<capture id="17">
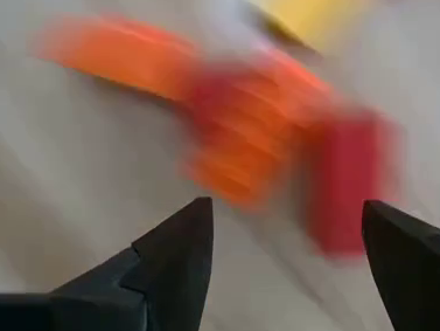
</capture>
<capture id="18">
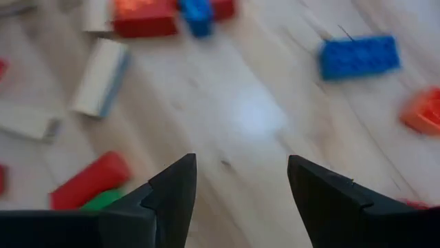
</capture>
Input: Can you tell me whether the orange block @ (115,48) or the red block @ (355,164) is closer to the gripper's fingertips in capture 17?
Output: red block
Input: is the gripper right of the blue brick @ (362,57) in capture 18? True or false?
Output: false
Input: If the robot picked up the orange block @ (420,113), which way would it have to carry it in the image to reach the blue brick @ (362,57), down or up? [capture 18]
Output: up
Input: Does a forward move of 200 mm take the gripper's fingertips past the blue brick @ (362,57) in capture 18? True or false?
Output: true
